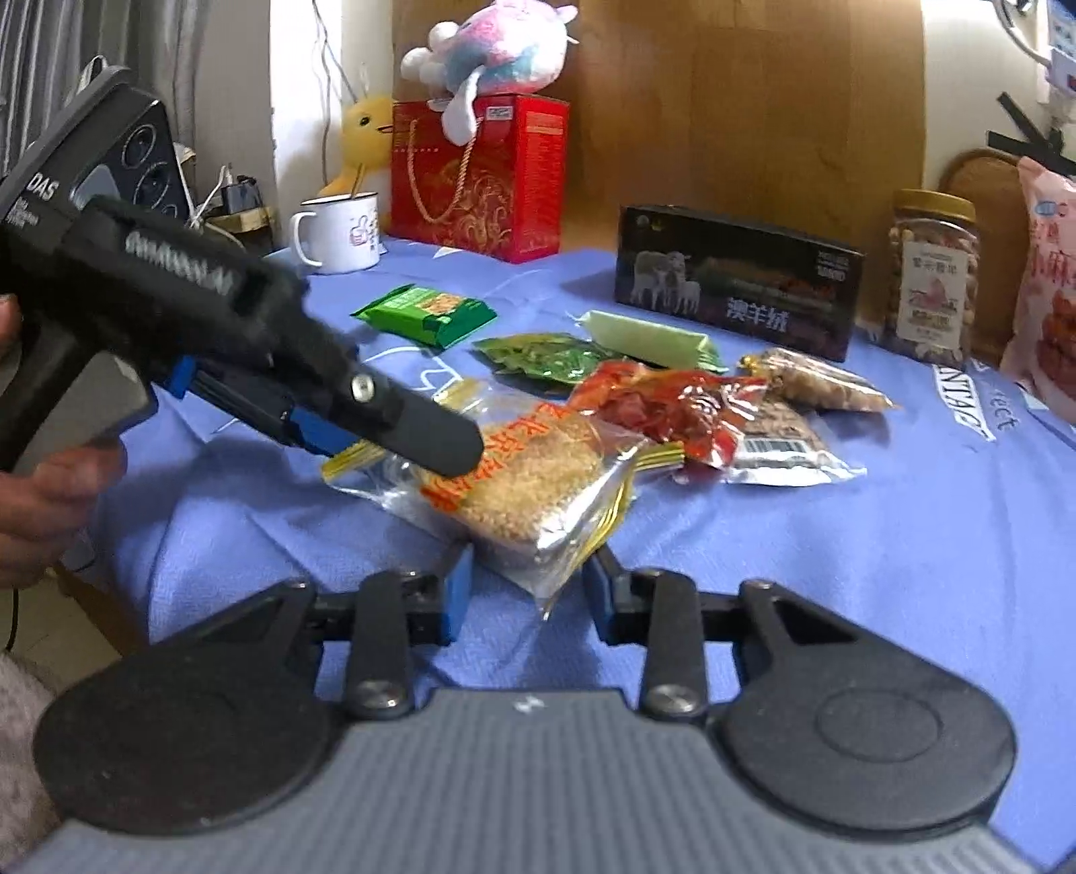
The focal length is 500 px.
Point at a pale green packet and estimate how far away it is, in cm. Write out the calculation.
Position in the image: (637, 338)
Edge pixels: (585, 328), (719, 358)
Span in pixels = √((719 − 585)² + (358 − 328)²) = 137 px
True span ≈ 7.8 cm
Distance = focal length × true span ÷ span in pixels = 500 × 7.8 ÷ 137 = 28.5 cm
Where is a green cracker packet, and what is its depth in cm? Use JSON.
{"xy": [431, 316], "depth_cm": 31.4}
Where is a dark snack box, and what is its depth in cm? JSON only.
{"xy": [782, 286], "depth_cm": 32.3}
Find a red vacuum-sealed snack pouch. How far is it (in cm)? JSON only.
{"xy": [700, 411], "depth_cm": 20.3}
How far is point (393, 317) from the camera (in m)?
0.321
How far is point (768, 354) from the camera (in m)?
0.246
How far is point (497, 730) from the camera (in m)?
0.048
